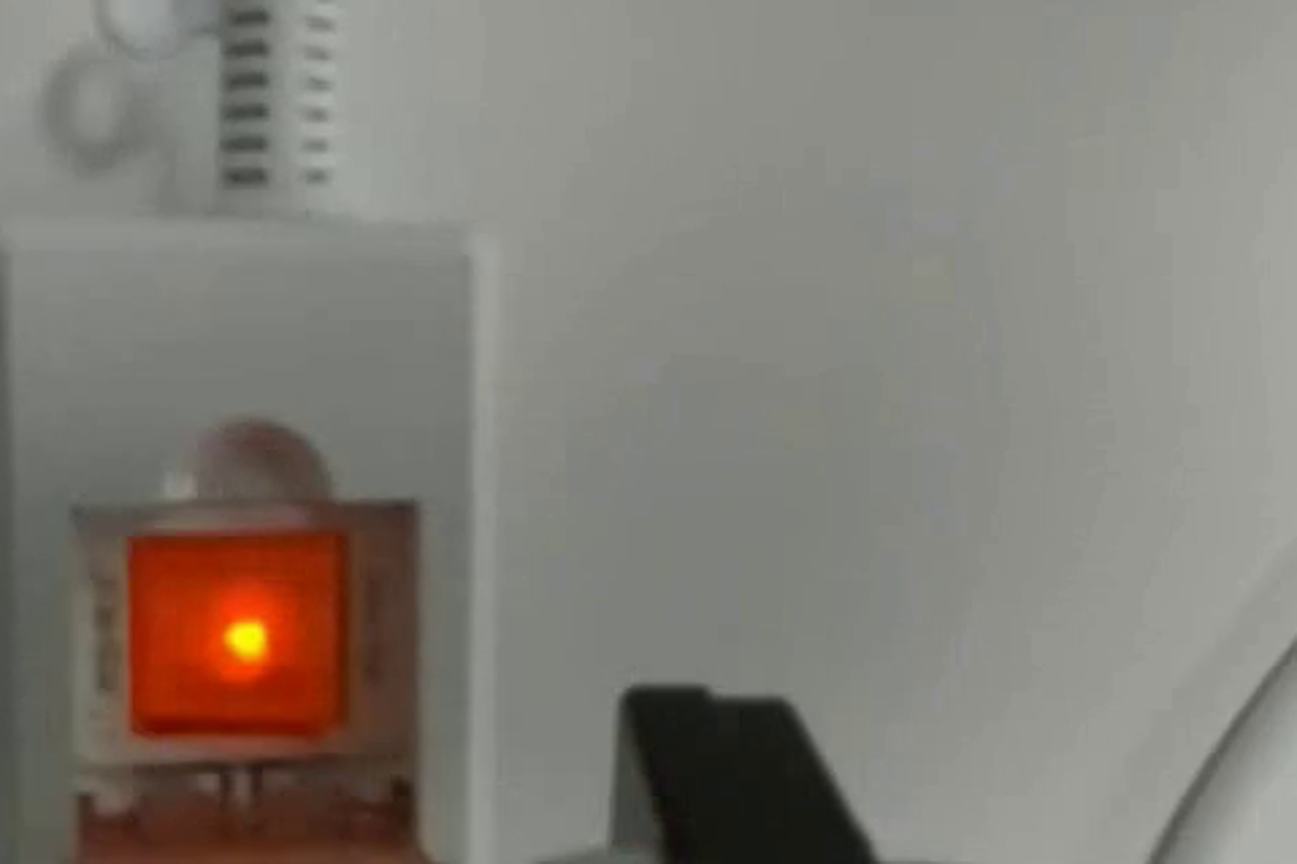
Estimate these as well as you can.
Before I do anything, I need to know how wide the orange switch at (234, 591) is. In mm, please. A rough figure will do. Number only.
20
